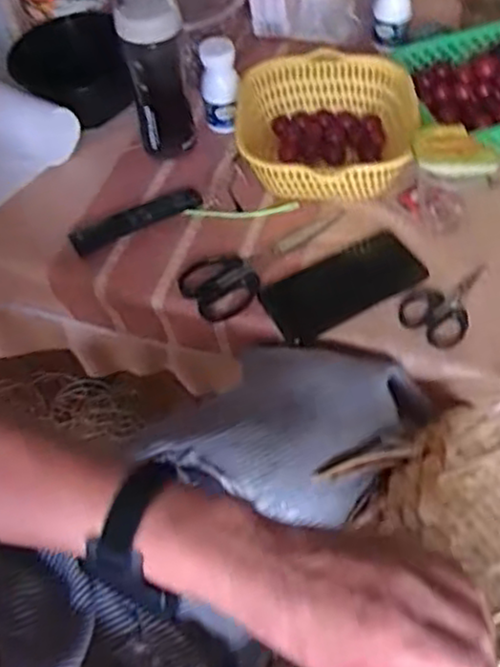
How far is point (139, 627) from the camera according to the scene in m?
0.516

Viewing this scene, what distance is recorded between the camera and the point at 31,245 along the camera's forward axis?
74.9cm

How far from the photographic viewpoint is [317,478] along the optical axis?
0.574 metres

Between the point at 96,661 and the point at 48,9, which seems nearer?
the point at 96,661

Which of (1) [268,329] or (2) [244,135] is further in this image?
(2) [244,135]

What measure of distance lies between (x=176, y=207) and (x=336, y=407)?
12.01 inches

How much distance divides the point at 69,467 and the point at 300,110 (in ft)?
1.807

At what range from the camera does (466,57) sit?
82.7 centimetres

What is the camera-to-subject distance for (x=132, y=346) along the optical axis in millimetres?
814

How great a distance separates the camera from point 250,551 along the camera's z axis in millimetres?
415

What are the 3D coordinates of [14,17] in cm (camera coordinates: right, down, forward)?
(-37.3, -49.9, 105.6)

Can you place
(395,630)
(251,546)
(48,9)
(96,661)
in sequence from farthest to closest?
(48,9) → (96,661) → (251,546) → (395,630)

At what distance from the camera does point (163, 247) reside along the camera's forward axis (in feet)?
2.402

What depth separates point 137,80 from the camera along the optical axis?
0.722 meters

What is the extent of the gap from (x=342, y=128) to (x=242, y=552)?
55.4cm

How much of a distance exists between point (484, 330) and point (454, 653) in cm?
35.1

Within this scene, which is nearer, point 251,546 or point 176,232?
point 251,546

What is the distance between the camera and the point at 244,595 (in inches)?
15.95

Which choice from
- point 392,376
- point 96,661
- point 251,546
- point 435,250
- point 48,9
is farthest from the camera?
point 48,9

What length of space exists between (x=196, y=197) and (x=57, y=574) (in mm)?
417

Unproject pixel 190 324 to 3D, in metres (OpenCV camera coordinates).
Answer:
(-0.061, -0.010, 0.712)

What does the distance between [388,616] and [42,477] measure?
213mm

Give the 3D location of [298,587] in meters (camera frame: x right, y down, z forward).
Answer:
(0.027, 0.140, 0.401)
